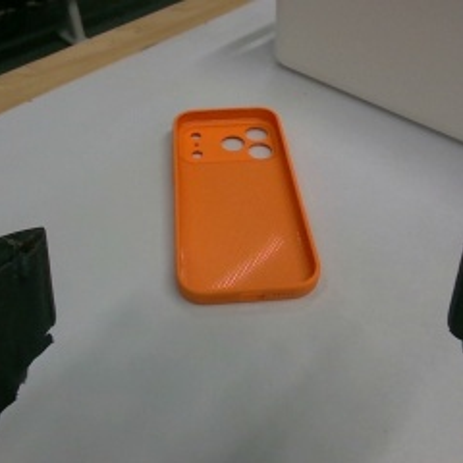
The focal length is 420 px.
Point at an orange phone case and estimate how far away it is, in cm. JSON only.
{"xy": [242, 207], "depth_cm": 25.6}
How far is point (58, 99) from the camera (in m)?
0.340
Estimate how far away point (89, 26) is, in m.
1.904
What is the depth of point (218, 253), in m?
0.234
